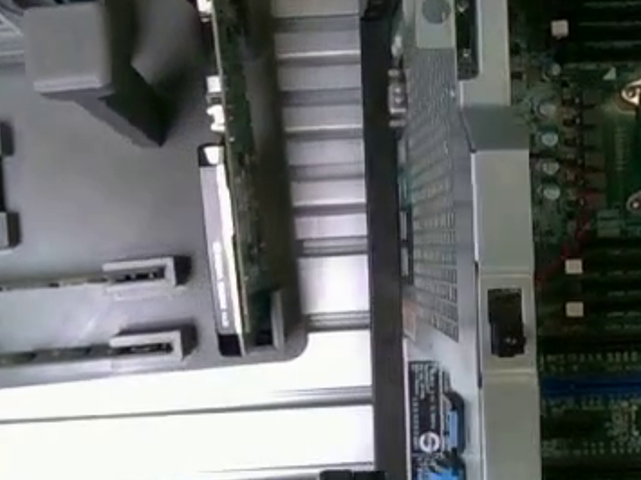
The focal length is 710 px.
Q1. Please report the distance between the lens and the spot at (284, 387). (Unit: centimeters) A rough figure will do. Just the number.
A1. 37

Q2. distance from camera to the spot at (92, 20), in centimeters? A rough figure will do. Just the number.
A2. 23

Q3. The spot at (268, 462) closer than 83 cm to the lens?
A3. Yep

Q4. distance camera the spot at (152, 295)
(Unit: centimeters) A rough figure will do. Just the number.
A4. 36

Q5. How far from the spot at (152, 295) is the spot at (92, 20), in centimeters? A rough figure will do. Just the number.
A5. 17

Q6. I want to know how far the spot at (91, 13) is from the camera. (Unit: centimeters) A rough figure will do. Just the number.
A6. 23

